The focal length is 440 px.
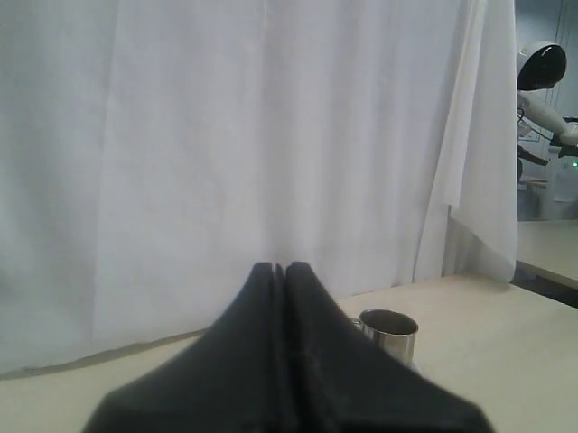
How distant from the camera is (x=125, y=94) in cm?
60.7

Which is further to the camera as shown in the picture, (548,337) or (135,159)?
(548,337)

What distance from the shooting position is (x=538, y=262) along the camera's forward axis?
1.333 m

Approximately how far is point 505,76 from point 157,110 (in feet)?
2.456

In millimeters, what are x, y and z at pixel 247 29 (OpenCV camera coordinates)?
(-61, -258, 691)

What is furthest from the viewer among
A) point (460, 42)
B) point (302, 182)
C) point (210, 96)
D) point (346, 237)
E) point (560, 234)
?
point (560, 234)

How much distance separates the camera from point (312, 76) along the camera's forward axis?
2.538 feet

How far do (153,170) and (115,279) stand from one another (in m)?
0.165

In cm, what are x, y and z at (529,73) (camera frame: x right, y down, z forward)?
(101.2, -51.3, 187.7)

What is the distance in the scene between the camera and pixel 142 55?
0.611 m

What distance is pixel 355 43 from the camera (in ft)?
2.667

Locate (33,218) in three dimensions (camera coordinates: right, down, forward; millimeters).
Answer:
(-321, 29, 568)

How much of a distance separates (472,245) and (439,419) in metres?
1.205

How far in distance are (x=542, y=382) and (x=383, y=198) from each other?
1.389 feet

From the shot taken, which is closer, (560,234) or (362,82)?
(362,82)

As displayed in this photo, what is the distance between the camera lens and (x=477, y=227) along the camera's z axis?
1055 millimetres

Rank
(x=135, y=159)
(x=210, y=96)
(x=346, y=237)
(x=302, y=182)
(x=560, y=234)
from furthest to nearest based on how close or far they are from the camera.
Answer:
(x=560, y=234) → (x=346, y=237) → (x=302, y=182) → (x=210, y=96) → (x=135, y=159)

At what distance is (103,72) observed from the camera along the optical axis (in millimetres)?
587

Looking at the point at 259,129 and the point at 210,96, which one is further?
the point at 259,129

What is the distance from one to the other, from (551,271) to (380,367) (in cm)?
140.3

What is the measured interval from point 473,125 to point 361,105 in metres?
0.327

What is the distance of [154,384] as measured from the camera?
5.9cm

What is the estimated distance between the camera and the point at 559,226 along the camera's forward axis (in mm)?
1918
